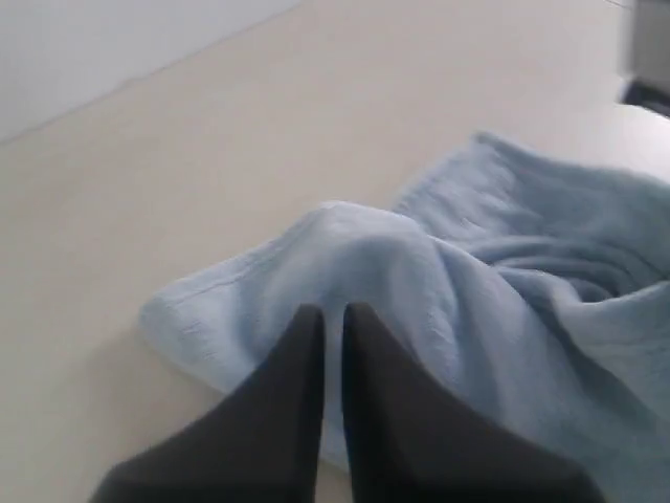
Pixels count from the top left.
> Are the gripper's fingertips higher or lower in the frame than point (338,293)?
lower
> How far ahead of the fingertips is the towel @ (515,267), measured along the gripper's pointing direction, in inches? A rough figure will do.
10
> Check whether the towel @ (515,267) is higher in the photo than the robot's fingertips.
yes
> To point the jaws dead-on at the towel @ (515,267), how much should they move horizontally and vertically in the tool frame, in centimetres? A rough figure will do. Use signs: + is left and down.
(-13, 9)
